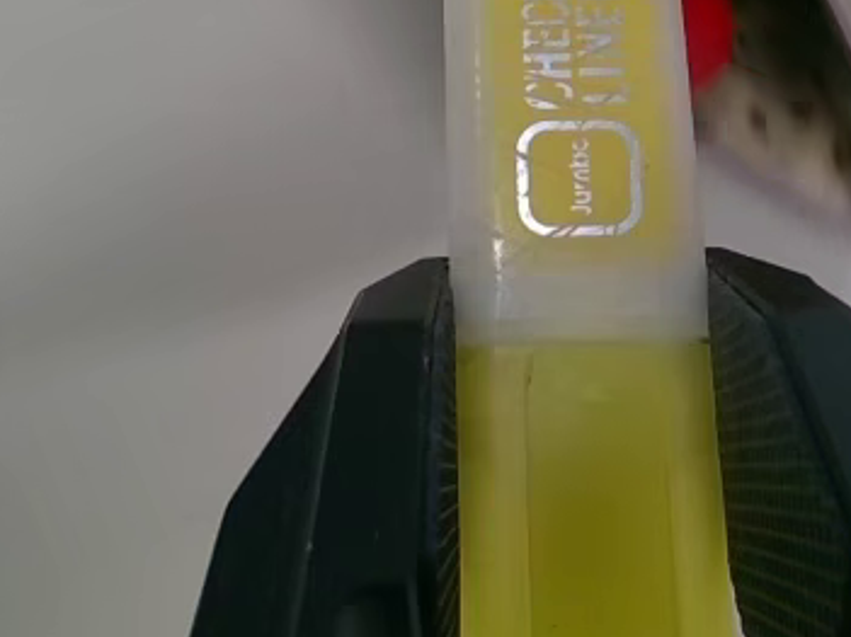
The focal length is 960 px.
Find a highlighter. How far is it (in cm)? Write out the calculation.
Location: (573, 73)
Edges: (452, 210), (695, 204)
Size in pixels = √((695 - 452)² + (210 - 204)²) = 243 px
Physical size ≈ 2.3 cm
Depth = focal length × physical size / size in pixels = 960 × 2.3 / 243 = 9.1 cm
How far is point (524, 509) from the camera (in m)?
0.085
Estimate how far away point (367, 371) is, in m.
0.072
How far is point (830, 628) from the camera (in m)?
0.061
